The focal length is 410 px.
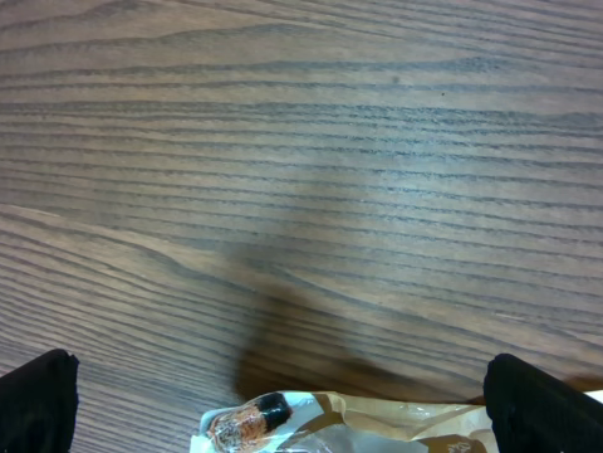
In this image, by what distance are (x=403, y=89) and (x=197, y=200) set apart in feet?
0.38

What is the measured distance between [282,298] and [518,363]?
0.13 meters

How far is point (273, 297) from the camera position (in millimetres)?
204

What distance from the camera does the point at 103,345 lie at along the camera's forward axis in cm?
21.1

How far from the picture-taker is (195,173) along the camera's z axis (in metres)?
0.21

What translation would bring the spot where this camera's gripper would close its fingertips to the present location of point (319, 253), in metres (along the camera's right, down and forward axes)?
(0.011, -0.021, 0.107)

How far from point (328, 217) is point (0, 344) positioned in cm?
19.0

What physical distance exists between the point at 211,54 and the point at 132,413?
190 millimetres

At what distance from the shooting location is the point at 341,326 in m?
0.20

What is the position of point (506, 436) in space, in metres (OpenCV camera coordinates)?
(0.044, 0.045, 0.087)

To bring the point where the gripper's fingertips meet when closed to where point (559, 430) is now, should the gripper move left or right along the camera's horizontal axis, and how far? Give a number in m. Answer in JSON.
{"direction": "right", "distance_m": 0.048}

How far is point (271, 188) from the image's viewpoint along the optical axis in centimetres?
20.4

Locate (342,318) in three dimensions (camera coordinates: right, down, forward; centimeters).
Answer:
(2.0, 4.5, 20.2)

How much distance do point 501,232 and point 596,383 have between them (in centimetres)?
8.3

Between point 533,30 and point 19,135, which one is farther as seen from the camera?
point 19,135

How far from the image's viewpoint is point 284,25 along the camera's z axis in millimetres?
203

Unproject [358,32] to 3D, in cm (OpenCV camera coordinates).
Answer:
(2.8, -9.6, 20.0)

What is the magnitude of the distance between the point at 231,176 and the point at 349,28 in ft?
0.31

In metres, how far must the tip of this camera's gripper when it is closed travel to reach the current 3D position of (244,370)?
0.12

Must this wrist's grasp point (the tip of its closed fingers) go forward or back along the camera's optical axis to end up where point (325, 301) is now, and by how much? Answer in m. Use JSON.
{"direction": "forward", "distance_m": 0.107}

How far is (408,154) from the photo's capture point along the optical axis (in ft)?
0.65

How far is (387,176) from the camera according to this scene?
199mm

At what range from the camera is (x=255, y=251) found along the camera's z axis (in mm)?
205
